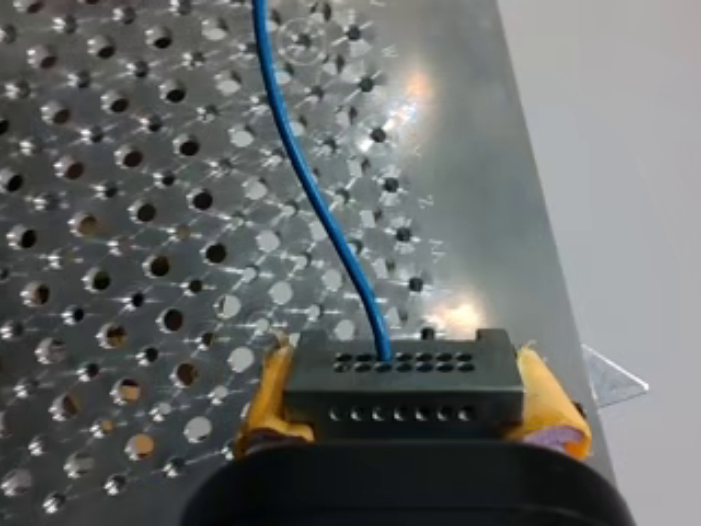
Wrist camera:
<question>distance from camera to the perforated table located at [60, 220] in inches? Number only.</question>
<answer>9.4</answer>
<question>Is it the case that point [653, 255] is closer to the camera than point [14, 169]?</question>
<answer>No</answer>
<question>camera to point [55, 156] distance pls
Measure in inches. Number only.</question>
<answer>9.4</answer>
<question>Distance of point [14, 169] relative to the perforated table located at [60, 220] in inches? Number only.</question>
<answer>0.9</answer>
